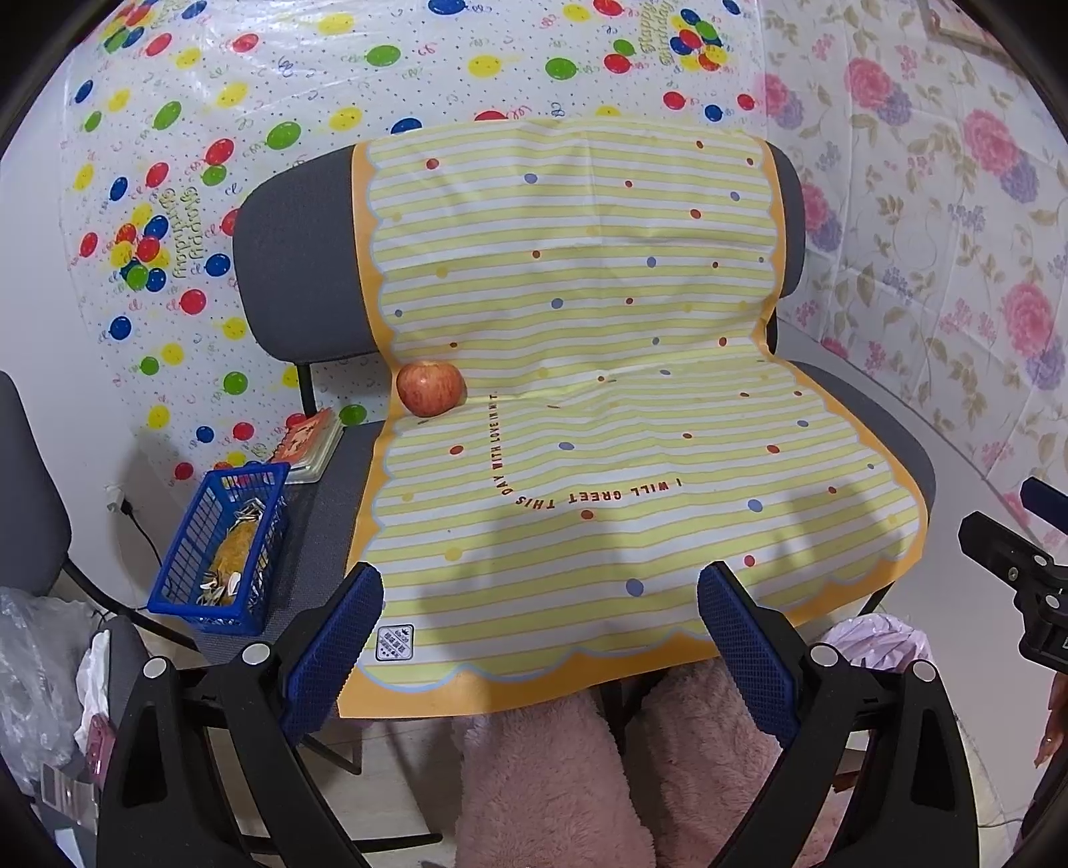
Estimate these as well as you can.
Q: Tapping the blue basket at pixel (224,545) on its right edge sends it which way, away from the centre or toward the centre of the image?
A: Away from the centre.
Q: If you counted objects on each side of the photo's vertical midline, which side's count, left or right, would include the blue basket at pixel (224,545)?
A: Left.
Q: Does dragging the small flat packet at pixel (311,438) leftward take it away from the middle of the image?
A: Yes.
